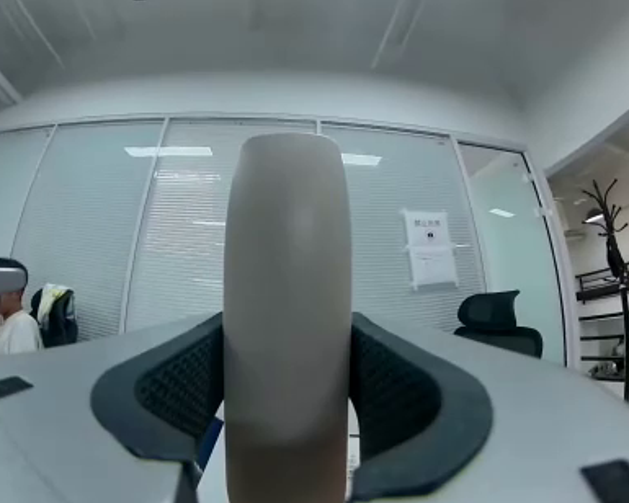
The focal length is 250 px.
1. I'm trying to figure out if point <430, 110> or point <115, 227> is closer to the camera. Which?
The nearer one is point <115, 227>.
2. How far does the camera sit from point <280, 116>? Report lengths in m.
1.48 meters from the camera.
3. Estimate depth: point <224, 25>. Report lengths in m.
It's 1.60 meters away.
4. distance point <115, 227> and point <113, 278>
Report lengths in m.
Around 0.30 meters, point to point.
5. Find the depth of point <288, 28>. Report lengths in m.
That's 1.69 meters.
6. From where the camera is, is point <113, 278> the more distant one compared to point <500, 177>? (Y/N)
N
